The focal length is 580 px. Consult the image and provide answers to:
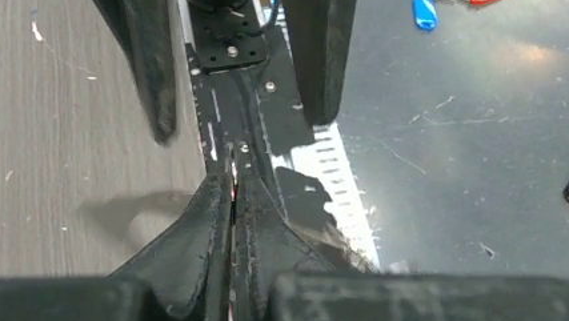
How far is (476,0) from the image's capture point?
641 mm

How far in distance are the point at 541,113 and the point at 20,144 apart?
501mm

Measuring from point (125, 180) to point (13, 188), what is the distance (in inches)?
3.90

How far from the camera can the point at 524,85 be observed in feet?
1.952

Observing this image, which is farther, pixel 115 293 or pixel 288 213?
pixel 288 213

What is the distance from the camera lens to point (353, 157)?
54.0cm

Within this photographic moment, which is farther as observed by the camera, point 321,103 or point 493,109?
point 493,109

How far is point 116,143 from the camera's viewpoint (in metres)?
0.527

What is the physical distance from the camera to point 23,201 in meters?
0.492

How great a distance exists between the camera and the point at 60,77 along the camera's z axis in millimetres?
556

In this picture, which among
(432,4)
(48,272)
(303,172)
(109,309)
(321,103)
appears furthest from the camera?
(432,4)

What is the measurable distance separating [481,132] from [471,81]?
0.196 feet

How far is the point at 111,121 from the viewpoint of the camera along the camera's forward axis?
1.761 feet

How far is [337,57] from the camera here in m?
0.143

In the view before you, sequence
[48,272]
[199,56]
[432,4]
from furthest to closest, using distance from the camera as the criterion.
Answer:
[432,4]
[199,56]
[48,272]

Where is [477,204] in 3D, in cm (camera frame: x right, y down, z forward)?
(16.9, 3.8, 52.8)

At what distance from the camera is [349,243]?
500mm

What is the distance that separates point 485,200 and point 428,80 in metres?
0.134

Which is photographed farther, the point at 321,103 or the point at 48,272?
the point at 48,272

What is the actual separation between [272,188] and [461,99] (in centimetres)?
21.3

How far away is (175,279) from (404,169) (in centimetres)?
47.4

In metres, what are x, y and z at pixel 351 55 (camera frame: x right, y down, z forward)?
(0.068, -0.110, 0.597)

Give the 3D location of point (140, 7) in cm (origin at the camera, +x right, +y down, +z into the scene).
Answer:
(-3.2, -3.4, 12.4)
